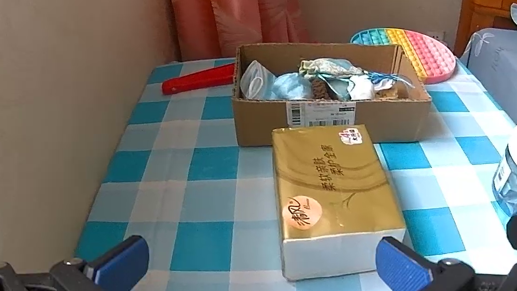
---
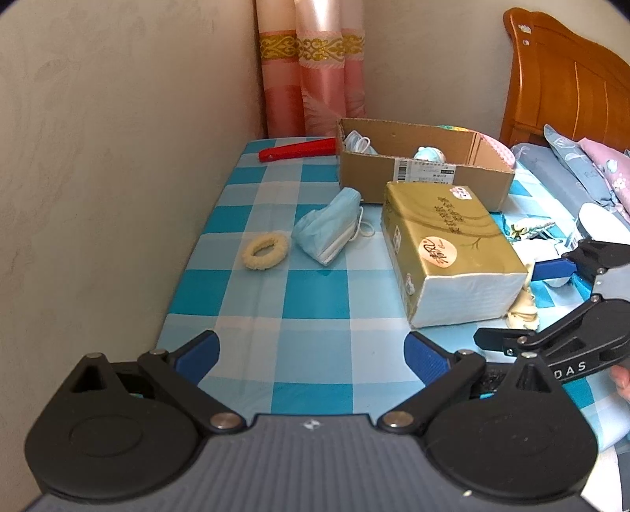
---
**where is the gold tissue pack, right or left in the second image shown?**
Right

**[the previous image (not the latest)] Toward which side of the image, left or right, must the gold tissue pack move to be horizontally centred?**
Left

